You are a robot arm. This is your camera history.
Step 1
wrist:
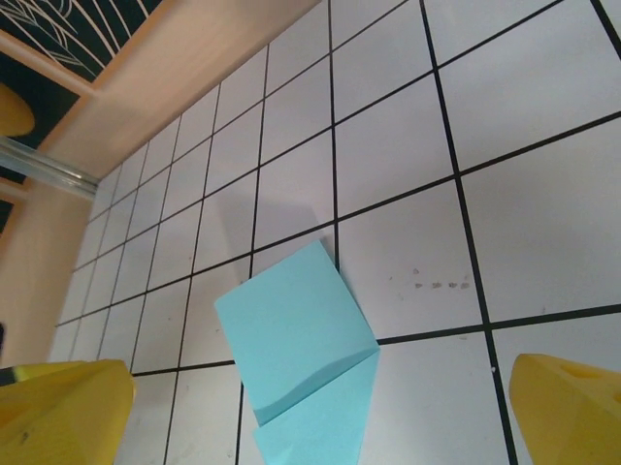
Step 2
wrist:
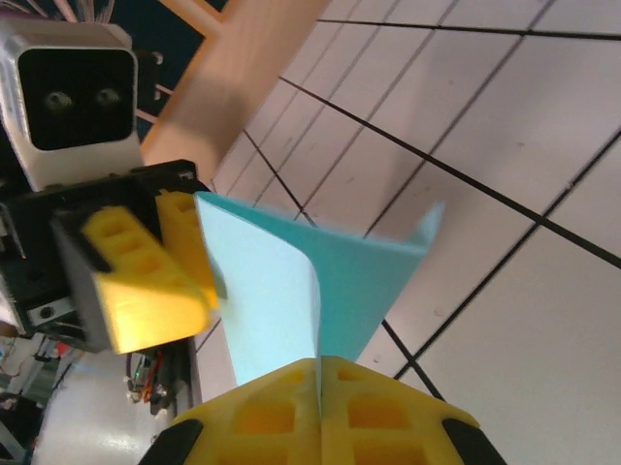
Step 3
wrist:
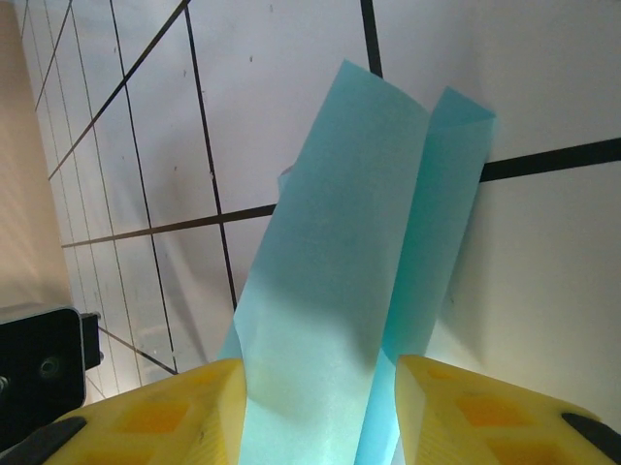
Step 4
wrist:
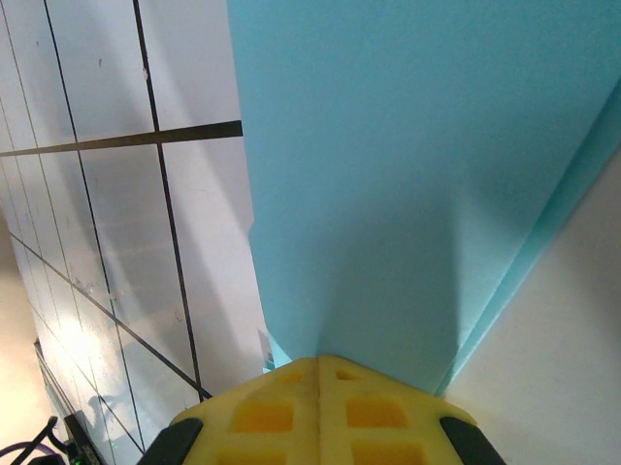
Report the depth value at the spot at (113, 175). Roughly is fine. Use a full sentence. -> In camera coordinates, the spot at (113, 175) has a depth of 172 millimeters.
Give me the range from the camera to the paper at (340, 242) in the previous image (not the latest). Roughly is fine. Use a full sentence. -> The camera is separated from the paper at (340, 242) in the previous image (not the latest) by 89 millimeters.
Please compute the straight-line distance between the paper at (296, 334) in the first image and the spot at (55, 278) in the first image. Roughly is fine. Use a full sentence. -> The distance of the paper at (296, 334) in the first image from the spot at (55, 278) in the first image is about 684 millimeters.
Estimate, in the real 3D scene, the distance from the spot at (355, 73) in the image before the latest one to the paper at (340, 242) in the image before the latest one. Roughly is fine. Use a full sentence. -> As the crow flies, the spot at (355, 73) in the image before the latest one to the paper at (340, 242) in the image before the latest one is 39 millimeters.
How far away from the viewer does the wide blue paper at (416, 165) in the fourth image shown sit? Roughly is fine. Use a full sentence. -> The wide blue paper at (416, 165) in the fourth image shown sits 63 millimeters from the camera.
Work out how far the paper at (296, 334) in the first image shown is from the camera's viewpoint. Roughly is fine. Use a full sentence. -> The range from the camera to the paper at (296, 334) in the first image shown is 275 millimeters.
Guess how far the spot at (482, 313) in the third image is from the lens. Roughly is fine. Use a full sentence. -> The picture puts the spot at (482, 313) in the third image at a depth of 90 millimeters.
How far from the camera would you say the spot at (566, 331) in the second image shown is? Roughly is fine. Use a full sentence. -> Seen from the camera, the spot at (566, 331) in the second image shown lies at a depth of 162 millimeters.
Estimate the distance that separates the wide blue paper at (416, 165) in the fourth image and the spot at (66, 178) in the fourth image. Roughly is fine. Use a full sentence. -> The spot at (66, 178) in the fourth image lies at a distance from the wide blue paper at (416, 165) in the fourth image of about 237 millimeters.
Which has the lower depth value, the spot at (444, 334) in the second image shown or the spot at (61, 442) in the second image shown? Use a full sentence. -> In the depth comparison of the spot at (444, 334) in the second image shown and the spot at (61, 442) in the second image shown, the closer one is the spot at (444, 334) in the second image shown.
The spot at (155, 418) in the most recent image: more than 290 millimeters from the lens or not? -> no
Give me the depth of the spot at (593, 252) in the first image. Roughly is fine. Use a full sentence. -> Seen from the camera, the spot at (593, 252) in the first image lies at a depth of 188 millimeters.
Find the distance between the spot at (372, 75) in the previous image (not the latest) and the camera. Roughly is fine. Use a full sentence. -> The camera sees the spot at (372, 75) in the previous image (not the latest) at a depth of 86 millimeters.
